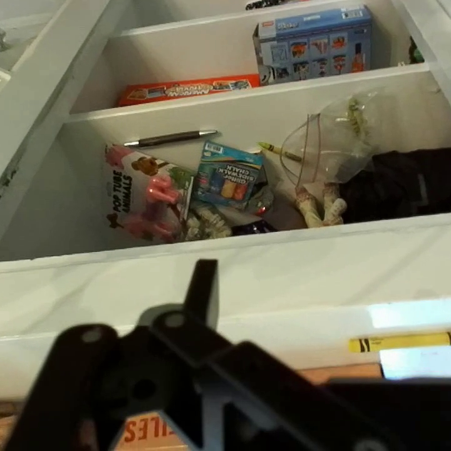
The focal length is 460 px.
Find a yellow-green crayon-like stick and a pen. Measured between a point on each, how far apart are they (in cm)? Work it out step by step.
Yellow-green crayon-like stick: at (280, 151), depth ≈ 66.7 cm
Pen: at (170, 138), depth ≈ 65.8 cm
Difference in the image plane ≈ 15.9 cm
Depth difference = 66.7 - 65.8 = 0.9 cm
Distance = sqrt(difference in the image plane^2 + depth difference^2) = sqrt(15.9^2 + 0.9^2) = 15.9 cm
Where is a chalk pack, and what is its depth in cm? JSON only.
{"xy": [229, 173], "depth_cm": 67.2}
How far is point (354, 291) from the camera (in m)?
0.30
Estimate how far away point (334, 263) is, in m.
0.32
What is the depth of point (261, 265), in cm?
32.9
